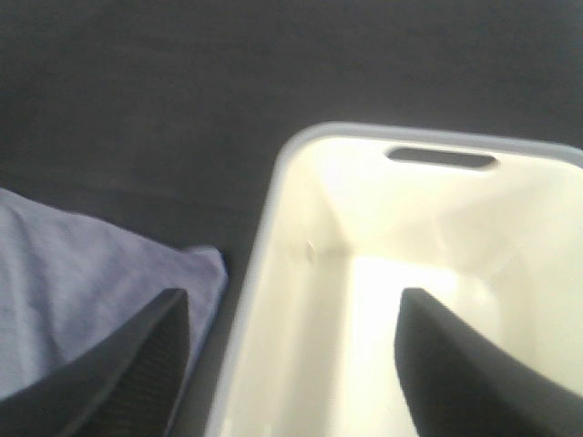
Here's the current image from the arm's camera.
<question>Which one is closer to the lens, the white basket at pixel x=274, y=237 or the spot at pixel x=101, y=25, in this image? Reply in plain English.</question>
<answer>Of the white basket at pixel x=274, y=237 and the spot at pixel x=101, y=25, the camera is closer to the white basket at pixel x=274, y=237.</answer>
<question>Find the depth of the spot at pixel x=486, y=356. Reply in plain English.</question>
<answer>Relative to the camera, the spot at pixel x=486, y=356 sits at a depth of 8.5cm.</answer>
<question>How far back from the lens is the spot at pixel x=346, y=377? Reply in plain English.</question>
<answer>The z-distance from the camera to the spot at pixel x=346, y=377 is 45.7cm.</answer>
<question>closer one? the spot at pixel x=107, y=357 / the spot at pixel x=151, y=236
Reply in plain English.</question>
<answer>In the depth comparison of the spot at pixel x=107, y=357 and the spot at pixel x=151, y=236, the closer one is the spot at pixel x=107, y=357.</answer>
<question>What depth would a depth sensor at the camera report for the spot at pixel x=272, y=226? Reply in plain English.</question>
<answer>The camera is separated from the spot at pixel x=272, y=226 by 32.8cm.</answer>
